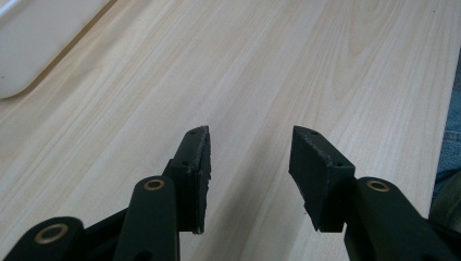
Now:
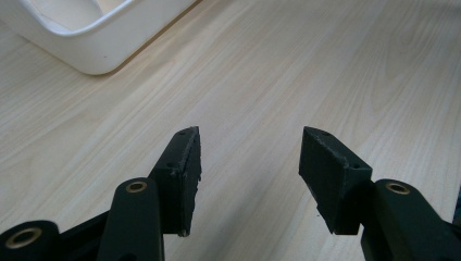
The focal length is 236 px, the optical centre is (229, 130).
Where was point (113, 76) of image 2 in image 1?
[28, 96]
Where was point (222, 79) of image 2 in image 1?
[158, 83]
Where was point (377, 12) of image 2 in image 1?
out of view
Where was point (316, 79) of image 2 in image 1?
[269, 68]
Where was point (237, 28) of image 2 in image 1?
[174, 16]
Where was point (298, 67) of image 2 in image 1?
[247, 56]
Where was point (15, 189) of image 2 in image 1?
out of view
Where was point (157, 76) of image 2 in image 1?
[81, 90]
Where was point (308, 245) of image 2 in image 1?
out of view
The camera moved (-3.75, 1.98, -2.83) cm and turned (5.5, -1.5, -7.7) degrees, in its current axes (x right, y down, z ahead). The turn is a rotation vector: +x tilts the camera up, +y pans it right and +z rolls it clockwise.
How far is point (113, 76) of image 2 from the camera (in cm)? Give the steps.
Match in image 1: (28, 96)
Lens distortion: small
With the camera's turn undone = (28, 96) rotated by (-5.5, 1.5, 7.7) degrees = (46, 94)
Parallax in x = 46 - 113 = -67 px
Pixels from centre = 46 - 229 = -183 px
Depth = (focal length × move right - pixels from centre × move ahead) / parallax = (236 × (-3.75) - (-183) × (-2.83)) / (-67) = (-885 - 517.89) / (-67) = -1402.89 / (-67) = 20.9 cm
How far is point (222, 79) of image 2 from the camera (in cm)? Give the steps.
Match in image 1: (158, 83)
Lens distortion: small
With the camera's turn undone = (158, 83) rotated by (-5.5, 1.5, 7.7) degrees = (171, 98)
Parallax in x = 171 - 222 = -51 px
Pixels from centre = 171 - 229 = -58 px
Depth = (focal length × move right - pixels from centre × move ahead) / parallax = (236 × (-3.75) - (-58) × (-2.83)) / (-51) = (-885 - 164.14) / (-51) = -1049.14 / (-51) = 20.6 cm
